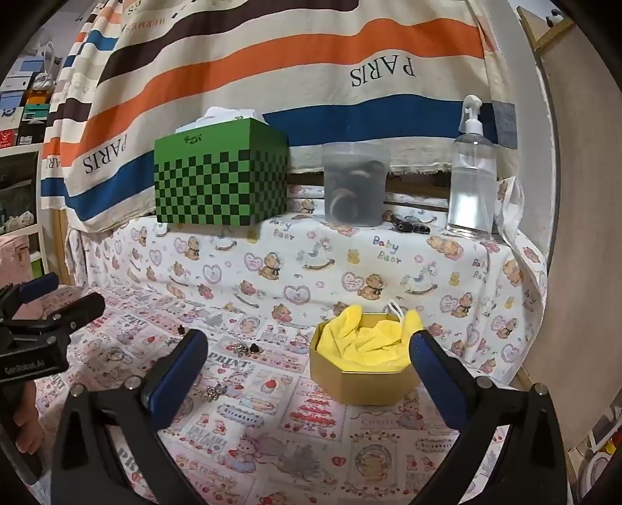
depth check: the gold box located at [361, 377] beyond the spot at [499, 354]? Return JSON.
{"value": false}
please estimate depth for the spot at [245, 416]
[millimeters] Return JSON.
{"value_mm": 173}
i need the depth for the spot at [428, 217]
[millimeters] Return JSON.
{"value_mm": 340}
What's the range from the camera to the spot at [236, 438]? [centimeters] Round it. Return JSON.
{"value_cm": 15}
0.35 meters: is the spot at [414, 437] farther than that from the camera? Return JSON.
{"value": false}
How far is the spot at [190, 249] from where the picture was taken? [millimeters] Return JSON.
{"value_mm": 335}
